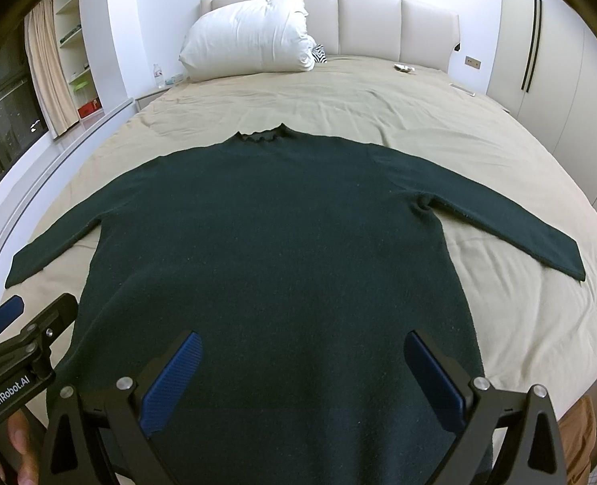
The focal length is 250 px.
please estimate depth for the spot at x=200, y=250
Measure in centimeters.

26.1 cm.

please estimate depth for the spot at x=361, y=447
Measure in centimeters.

13.4 cm.

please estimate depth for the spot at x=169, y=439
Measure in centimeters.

13.1 cm.

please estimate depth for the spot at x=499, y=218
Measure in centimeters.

28.9 cm.

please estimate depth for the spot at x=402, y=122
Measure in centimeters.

51.7 cm.

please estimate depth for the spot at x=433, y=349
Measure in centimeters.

8.3 cm.

